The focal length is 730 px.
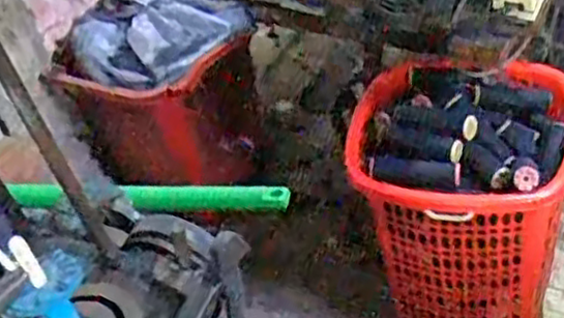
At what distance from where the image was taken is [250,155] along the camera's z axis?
1.719 m

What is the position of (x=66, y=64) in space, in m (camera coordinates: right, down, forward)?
(-0.439, -0.193, 1.595)

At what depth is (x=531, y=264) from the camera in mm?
1283

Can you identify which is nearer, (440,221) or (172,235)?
(440,221)

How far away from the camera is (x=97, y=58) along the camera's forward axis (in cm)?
157.3

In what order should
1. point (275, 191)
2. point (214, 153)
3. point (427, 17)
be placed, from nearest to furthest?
point (275, 191)
point (427, 17)
point (214, 153)

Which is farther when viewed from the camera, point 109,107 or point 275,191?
point 109,107

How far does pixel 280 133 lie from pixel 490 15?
2.359ft

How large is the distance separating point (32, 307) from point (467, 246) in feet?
3.080

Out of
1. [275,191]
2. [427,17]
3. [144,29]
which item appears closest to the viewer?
[275,191]

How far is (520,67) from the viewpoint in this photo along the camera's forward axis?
1.288 m

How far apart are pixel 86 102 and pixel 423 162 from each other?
2.558ft

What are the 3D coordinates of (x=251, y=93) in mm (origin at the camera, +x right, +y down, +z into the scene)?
(-65, -147, 1692)

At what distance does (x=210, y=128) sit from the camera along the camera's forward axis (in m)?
1.659

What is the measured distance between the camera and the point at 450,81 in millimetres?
1284

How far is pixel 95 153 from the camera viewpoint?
5.732ft

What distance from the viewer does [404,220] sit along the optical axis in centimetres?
123.3

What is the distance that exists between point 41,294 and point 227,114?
124.2cm

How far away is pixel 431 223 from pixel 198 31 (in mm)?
662

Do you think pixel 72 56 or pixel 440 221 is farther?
pixel 72 56

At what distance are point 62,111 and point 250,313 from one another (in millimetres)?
600

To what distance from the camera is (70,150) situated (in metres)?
1.746

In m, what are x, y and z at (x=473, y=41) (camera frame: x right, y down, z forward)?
(0.321, -0.197, 1.209)
